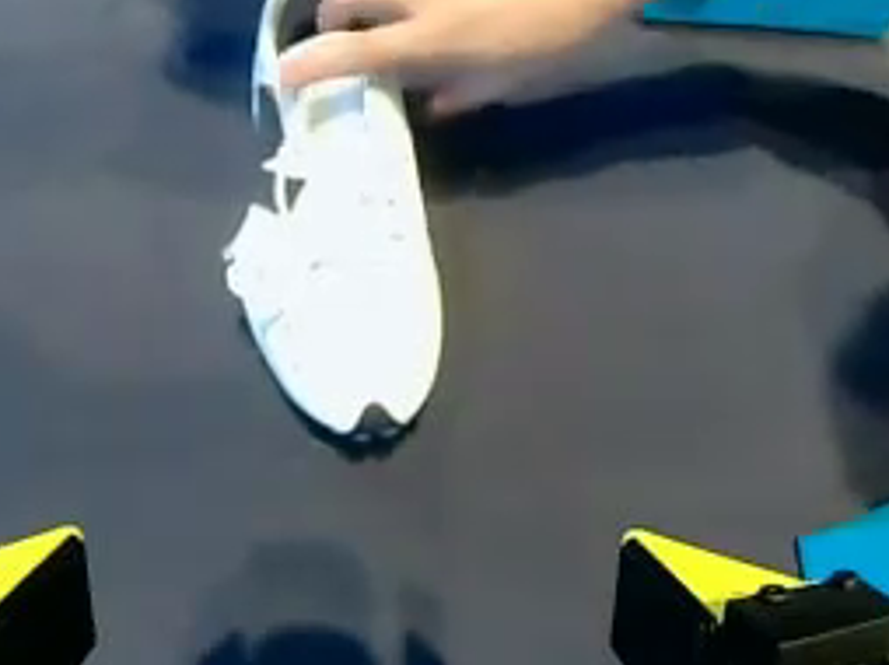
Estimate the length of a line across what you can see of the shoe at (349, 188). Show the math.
Real size ~ 9.3 cm
Edge pixels: (250, 207), (418, 175)
Size in pixels = sqrt((418 - 250)**2 + (207 - 175)**2) = 171 px
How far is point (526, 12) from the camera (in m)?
0.352
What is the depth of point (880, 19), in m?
0.540
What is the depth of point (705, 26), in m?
0.548
